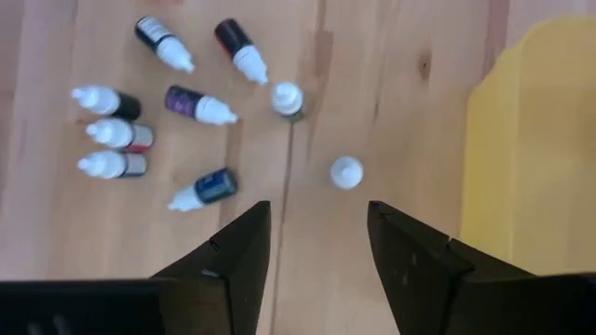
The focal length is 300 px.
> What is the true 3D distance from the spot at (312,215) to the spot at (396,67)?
~0.112 meters
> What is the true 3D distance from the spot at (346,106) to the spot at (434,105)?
~0.056 meters
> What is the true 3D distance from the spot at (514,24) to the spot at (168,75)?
~0.234 meters
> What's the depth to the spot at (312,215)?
~0.202 meters
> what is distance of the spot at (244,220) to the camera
~0.087 meters
